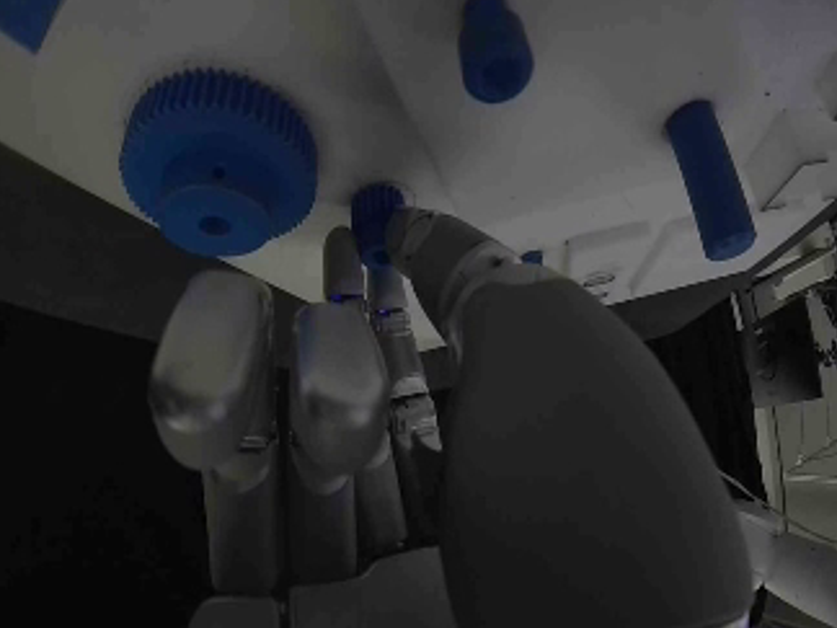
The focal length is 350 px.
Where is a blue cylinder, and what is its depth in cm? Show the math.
Pixel: (727, 231)
Opposite edges: (686, 103), (734, 256)
Size in pixels = sqrt((734 - 686)**2 + (256 - 103)**2) = 160 px
True size ~ 3.9 cm
Depth = focal length * true size / size in pixels = 350 * 3.9 / 160 = 8.5 cm
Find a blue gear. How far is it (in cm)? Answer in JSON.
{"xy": [218, 161], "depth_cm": 7.1}
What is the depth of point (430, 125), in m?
0.083
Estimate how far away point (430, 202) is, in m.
0.137
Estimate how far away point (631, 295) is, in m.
0.313
